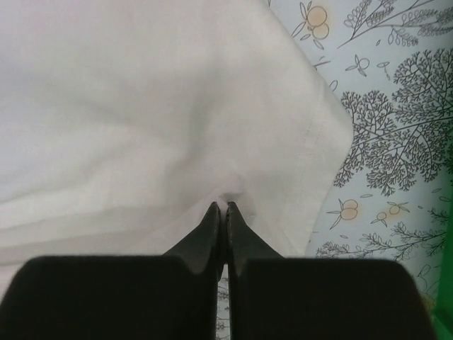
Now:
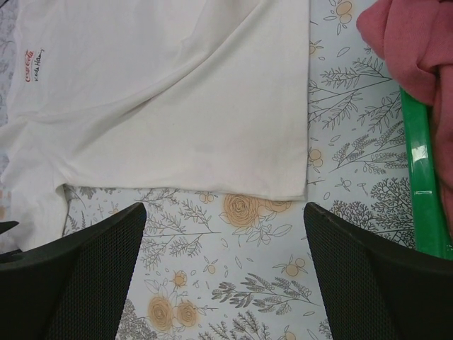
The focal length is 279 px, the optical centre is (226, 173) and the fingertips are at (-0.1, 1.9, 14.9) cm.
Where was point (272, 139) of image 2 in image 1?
out of view
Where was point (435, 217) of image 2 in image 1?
out of view
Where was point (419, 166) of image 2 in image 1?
out of view
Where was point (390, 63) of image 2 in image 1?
out of view
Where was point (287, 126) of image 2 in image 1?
out of view
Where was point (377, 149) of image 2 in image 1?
[412, 5]
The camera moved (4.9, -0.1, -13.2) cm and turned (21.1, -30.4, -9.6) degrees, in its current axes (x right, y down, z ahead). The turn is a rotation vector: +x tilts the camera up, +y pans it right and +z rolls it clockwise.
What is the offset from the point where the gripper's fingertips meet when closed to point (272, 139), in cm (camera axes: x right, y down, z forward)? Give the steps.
Same point in image 1: out of view, so can't triangulate
Depth ≈ 26.9 cm
Right of the camera = (x - centre x) × depth / focal length = (272 - 226) × 26.9 / 279 = 4.4 cm
Down from the camera = (y - centre y) × depth / focal length = (139 - 173) × 26.9 / 279 = -3.3 cm
Offset = (right, down, depth) - fingertips = (4.4, -3.3, 26.9) - (-0.1, 1.9, 14.9) = (4.5, -5.2, 12.0) cm
Between the fingers? no
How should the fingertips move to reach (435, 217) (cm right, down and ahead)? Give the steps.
Same point in image 1: out of view, so can't triangulate
Depth ≈ 15.0 cm
Right of the camera ≈ 11.4 cm
Down from the camera ≈ 2.4 cm
Offset = (right, down, depth) - fingertips = (11.4, 2.4, 15.0) - (-0.1, 1.9, 14.9) = (11.5, 0.5, 0.1) cm
Between the fingers? no
